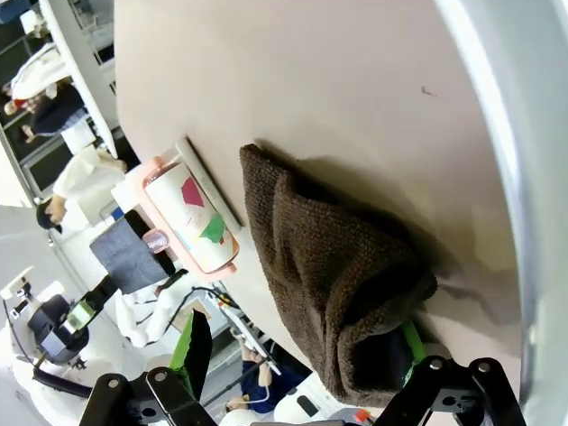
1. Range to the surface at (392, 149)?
10.9 centimeters
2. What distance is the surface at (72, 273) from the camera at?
452.8 centimeters
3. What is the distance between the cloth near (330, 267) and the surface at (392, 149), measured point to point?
4.8 centimeters
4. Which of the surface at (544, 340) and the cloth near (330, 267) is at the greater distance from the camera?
The cloth near (330, 267)
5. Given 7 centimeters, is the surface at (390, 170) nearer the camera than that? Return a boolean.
False
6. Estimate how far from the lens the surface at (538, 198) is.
5.0 centimeters
